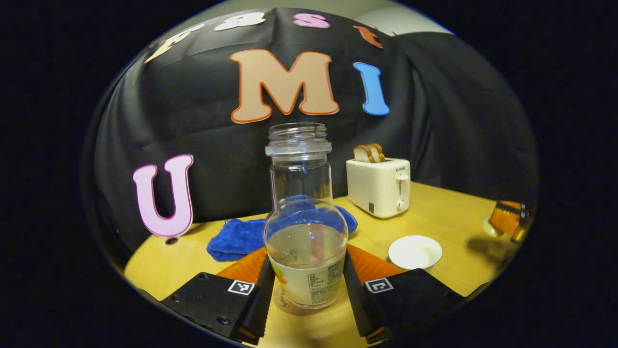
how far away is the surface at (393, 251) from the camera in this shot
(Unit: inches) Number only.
7.6

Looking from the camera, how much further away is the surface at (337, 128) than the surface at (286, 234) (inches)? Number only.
19.5

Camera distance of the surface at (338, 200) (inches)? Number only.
25.2

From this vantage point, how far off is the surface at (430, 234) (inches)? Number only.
10.6

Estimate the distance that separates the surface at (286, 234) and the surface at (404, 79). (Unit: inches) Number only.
41.2

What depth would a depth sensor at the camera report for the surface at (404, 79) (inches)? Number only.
24.1

